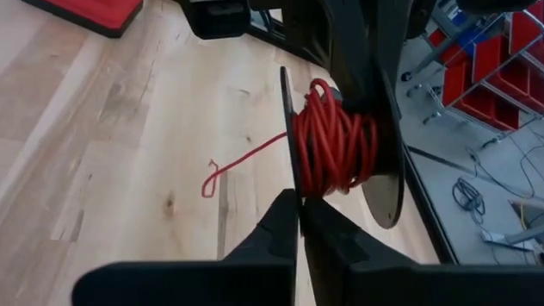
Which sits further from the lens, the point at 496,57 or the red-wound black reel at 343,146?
The point at 496,57
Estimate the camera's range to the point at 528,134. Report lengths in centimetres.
441.8 centimetres
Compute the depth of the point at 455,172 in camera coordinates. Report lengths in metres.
2.431 metres
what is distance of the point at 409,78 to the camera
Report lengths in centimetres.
312.3 centimetres
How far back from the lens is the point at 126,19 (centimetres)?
37.3 centimetres
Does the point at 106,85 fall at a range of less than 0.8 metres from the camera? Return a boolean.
True
